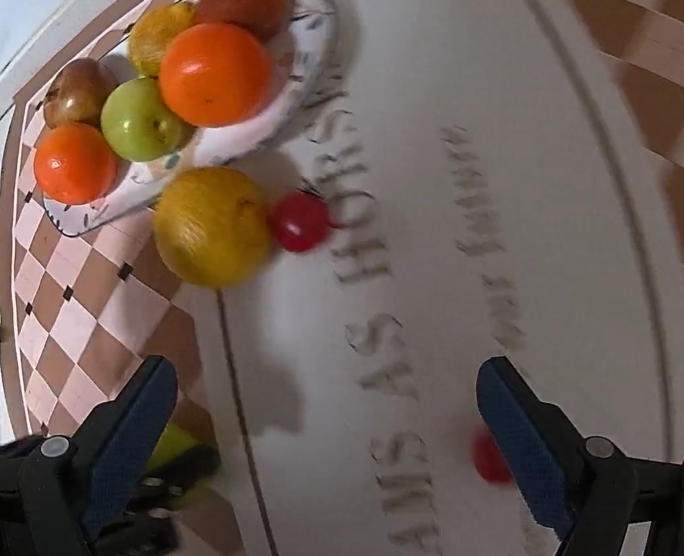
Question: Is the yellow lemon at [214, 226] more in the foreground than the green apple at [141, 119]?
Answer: yep

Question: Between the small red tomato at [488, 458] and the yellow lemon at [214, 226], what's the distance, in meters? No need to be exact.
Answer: 0.16

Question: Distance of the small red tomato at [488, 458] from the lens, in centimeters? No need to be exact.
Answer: 16

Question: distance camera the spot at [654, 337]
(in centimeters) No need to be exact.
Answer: 15

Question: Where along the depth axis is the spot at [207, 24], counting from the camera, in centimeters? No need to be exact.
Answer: 18

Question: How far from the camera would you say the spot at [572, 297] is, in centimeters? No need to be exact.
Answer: 17

